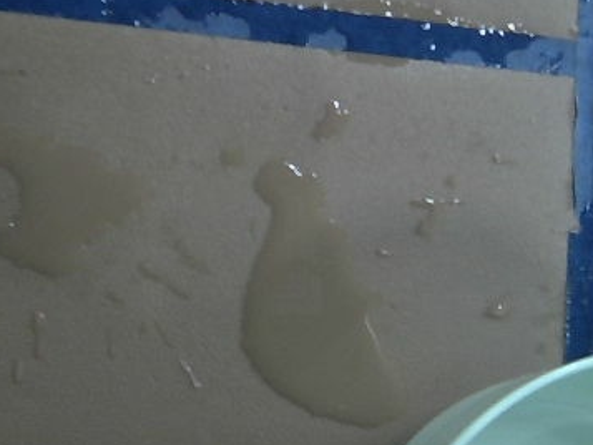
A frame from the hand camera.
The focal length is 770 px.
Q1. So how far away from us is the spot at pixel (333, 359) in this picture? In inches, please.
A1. 7.4 inches

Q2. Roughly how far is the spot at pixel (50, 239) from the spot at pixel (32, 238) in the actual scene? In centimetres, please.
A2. 0.4 centimetres

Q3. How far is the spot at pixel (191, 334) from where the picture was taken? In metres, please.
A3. 0.182 metres

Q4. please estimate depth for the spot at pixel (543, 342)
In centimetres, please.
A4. 19.8 centimetres

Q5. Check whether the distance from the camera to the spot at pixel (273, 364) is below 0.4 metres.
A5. yes

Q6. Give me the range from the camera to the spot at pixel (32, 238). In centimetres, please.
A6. 17.6 centimetres

